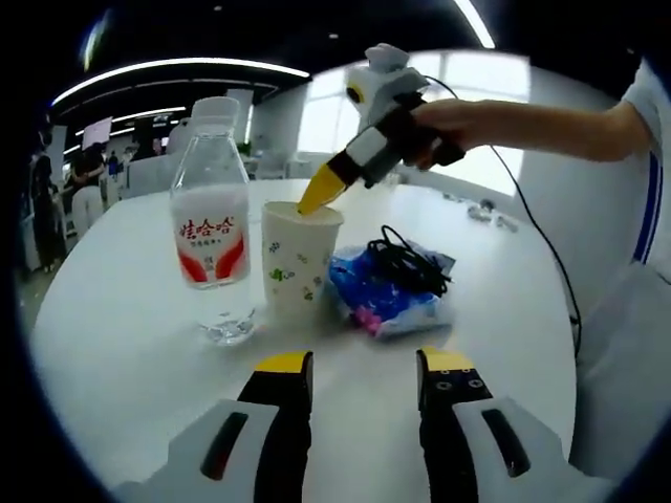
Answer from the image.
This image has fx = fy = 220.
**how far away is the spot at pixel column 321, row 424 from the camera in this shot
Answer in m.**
Roughly 0.11 metres.

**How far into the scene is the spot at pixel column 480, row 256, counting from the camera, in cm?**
Roughly 44 centimetres.

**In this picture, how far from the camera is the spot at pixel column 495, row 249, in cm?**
Roughly 50 centimetres.

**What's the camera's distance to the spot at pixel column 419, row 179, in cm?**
Roughly 256 centimetres.

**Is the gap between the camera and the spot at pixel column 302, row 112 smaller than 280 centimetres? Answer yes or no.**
No.

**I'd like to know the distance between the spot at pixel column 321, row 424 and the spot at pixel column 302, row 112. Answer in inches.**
Roughly 186 inches.

